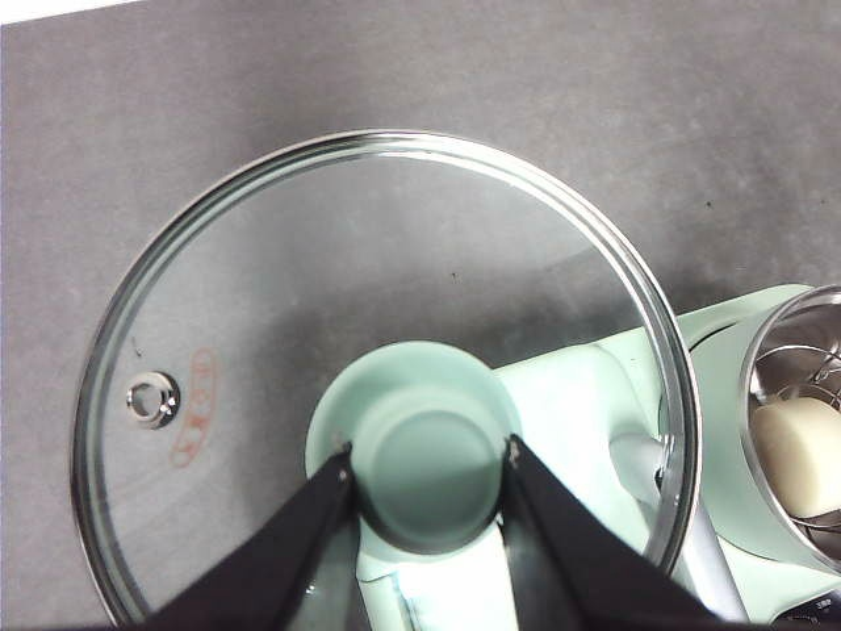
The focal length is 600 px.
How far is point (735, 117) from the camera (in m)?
0.520
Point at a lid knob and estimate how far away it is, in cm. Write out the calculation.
Pixel: (430, 463)
Opposite edges: (383, 539), (436, 344)
Apparent size = √((436 − 383)² + (539 − 344)²) = 202 px
Real size ≈ 3.7 cm
Depth = focal length × real size / apparent size = 600 × 3.7 / 202 = 11.0 cm
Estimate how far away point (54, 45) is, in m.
0.468
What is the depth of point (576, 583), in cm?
7.2
